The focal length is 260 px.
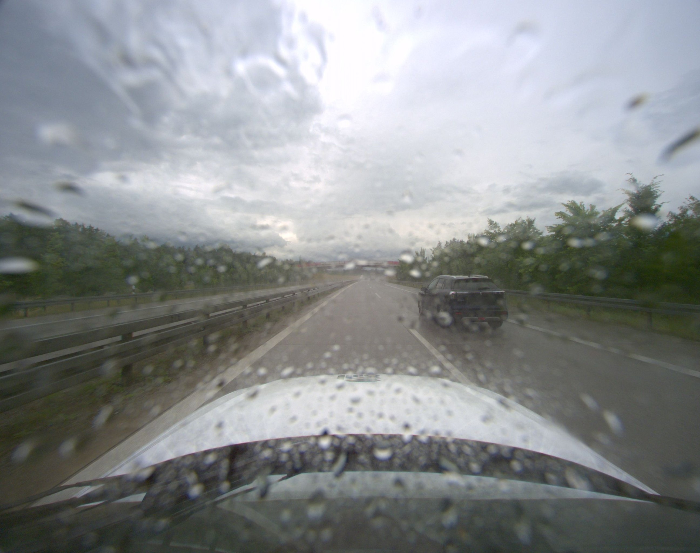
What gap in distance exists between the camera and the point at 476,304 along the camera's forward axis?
5839 mm

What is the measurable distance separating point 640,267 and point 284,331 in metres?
14.4

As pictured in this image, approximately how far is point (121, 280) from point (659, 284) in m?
33.1

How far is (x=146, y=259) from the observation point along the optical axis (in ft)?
76.3

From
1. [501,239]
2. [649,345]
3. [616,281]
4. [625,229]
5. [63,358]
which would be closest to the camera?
[63,358]

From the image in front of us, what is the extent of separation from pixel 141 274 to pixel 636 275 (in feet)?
110

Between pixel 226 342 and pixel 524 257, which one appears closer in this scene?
pixel 226 342

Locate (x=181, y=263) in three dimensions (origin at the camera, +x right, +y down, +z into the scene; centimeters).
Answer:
(-1871, -125, 2828)

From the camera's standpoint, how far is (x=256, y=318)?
10860 mm

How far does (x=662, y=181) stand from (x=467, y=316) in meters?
11.8

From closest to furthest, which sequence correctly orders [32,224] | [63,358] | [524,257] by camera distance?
1. [63,358]
2. [524,257]
3. [32,224]

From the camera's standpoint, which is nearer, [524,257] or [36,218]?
[524,257]

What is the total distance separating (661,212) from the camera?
1064 cm

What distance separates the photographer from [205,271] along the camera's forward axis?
32.8 metres

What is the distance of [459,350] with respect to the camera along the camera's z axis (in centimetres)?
561

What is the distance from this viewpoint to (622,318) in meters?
9.70

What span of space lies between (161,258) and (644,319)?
3328 cm

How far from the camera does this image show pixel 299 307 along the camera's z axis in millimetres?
13631

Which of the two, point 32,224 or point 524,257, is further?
point 32,224

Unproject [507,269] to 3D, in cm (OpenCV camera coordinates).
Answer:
(1164, -39, 2000)

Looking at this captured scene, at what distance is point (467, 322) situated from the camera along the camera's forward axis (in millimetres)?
5913

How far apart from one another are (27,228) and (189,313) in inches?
3372

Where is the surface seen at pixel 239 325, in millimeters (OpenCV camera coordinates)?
(-3940, 1708, 8907)
